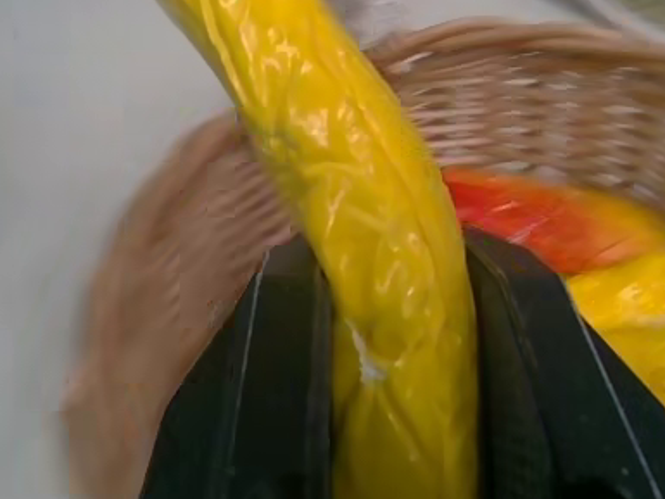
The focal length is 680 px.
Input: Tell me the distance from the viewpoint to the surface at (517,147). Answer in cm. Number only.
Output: 25.6
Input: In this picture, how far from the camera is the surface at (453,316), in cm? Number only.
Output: 7.2
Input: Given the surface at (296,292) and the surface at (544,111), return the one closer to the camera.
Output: surface at (296,292)
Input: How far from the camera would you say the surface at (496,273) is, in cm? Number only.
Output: 7.5
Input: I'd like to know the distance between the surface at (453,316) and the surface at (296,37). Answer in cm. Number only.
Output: 3.8
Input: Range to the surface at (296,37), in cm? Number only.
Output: 8.1
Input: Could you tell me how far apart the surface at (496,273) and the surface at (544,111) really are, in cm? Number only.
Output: 18.6
